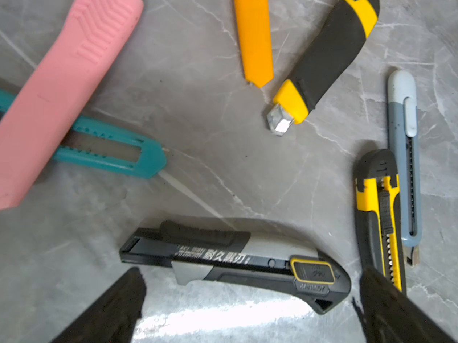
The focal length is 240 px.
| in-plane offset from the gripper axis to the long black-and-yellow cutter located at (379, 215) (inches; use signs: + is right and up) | [+4, -2] |
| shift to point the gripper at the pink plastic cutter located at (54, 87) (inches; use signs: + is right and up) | [-4, +2] |
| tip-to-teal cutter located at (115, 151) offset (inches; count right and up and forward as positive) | [-3, +1, +3] |
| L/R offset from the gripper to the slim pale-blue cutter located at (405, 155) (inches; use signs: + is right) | +5 |
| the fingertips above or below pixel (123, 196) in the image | below |
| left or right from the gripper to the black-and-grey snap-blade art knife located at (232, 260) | left |
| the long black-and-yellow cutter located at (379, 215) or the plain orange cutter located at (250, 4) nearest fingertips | long black-and-yellow cutter |
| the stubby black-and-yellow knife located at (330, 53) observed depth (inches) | 8 |
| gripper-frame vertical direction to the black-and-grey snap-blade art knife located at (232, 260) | down |
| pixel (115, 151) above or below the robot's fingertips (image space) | above |
